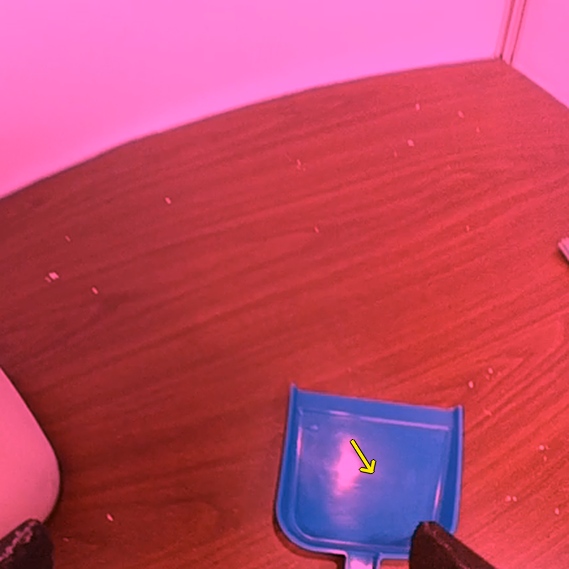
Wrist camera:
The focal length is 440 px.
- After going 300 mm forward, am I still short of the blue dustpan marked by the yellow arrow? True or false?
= False.
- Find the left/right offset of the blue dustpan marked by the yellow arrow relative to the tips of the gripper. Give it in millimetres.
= right by 96
